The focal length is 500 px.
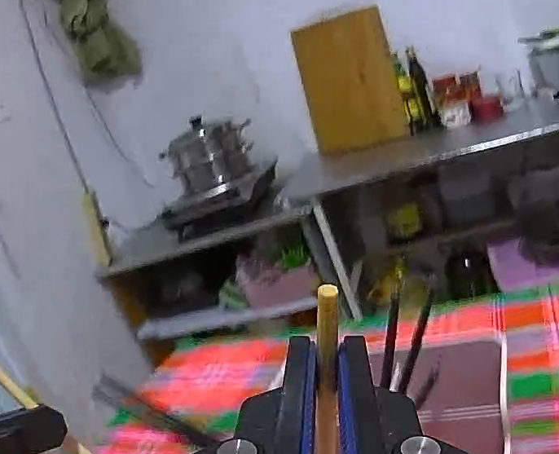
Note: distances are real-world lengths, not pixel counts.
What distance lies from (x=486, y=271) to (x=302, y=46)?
3.178 feet

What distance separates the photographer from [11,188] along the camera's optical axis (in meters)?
1.301

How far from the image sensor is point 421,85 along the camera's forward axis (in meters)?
1.514

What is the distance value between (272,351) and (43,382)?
103.5 cm

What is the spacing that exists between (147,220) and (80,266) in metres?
0.397

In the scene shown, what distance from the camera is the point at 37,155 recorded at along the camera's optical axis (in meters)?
1.397

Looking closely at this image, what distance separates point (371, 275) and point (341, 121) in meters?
0.522

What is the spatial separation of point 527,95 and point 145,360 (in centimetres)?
156.9

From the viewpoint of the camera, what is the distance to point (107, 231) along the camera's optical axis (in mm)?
1602

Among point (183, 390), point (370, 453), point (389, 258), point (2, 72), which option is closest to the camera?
point (370, 453)

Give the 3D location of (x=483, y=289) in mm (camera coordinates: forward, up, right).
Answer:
(1571, -211, 678)

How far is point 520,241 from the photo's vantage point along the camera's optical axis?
4.651 feet

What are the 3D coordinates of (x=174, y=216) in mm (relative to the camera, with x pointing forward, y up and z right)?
(1456, 31, -308)

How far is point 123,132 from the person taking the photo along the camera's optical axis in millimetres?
1865

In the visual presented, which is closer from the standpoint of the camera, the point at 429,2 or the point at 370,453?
the point at 370,453

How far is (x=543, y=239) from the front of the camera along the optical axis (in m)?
1.274

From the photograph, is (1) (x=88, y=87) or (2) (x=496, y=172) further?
(1) (x=88, y=87)

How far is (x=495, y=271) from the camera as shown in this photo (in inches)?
53.18

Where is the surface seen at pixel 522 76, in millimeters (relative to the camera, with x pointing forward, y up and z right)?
(1451, 497, 787)

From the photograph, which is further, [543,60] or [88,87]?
[88,87]

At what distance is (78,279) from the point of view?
1471mm

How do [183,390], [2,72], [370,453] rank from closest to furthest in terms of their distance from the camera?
[370,453] < [183,390] < [2,72]

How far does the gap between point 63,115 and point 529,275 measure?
150.0 centimetres
